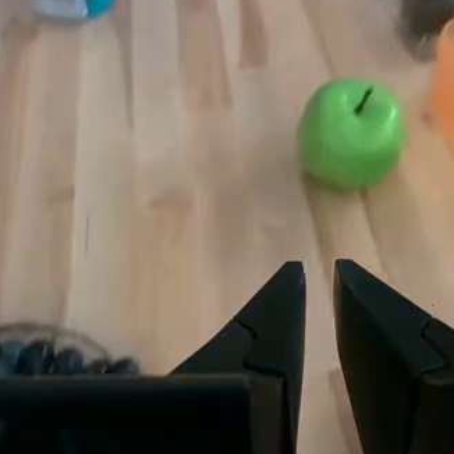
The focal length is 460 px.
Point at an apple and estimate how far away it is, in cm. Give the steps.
Position in the image: (353, 131)
Edges: (331, 186), (371, 81)
Size in pixels = sqrt((371 - 331)**2 + (186 - 81)**2) = 112 px
Real size ~ 8.0 cm
Depth = focal length * real size / size in pixels = 460 * 8.0 / 112 = 32.9 cm
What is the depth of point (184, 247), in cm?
33.1
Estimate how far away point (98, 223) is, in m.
0.337
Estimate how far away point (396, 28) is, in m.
0.469
